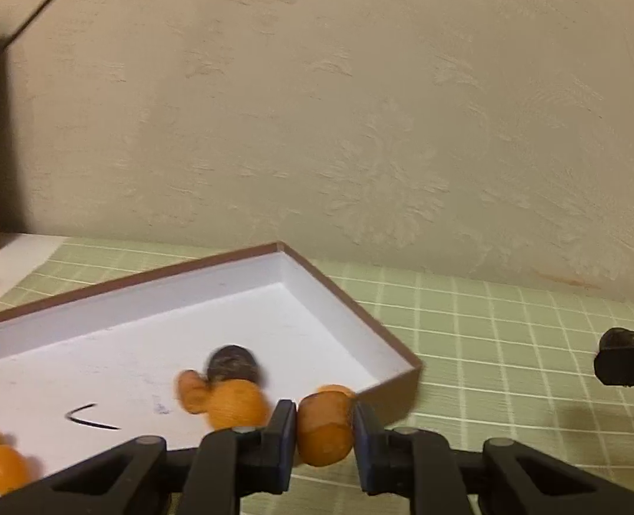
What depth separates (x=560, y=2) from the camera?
34.4 cm

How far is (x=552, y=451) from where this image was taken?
0.253 m

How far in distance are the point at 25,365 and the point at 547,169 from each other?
1.791 feet

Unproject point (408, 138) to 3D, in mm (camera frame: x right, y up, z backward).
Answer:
(94, 126, -442)

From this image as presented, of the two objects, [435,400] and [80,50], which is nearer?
[435,400]

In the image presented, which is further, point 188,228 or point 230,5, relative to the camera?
point 188,228

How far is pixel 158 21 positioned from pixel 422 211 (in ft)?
1.224

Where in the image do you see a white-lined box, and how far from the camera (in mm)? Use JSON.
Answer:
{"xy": [124, 332], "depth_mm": 363}

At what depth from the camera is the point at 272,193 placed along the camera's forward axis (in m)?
0.497

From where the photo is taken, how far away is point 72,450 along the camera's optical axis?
0.242 metres

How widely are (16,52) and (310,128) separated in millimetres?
450

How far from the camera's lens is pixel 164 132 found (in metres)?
0.488

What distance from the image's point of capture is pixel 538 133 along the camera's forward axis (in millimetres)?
409

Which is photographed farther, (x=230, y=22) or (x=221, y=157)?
(x=221, y=157)

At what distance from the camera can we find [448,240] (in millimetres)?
479

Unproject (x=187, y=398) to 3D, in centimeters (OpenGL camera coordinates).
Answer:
(-8.7, -9.2, -27.3)

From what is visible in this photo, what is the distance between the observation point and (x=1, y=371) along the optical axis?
0.303 m

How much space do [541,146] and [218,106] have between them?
35.1cm

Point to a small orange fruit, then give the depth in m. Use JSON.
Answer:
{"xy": [326, 433], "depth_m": 0.131}
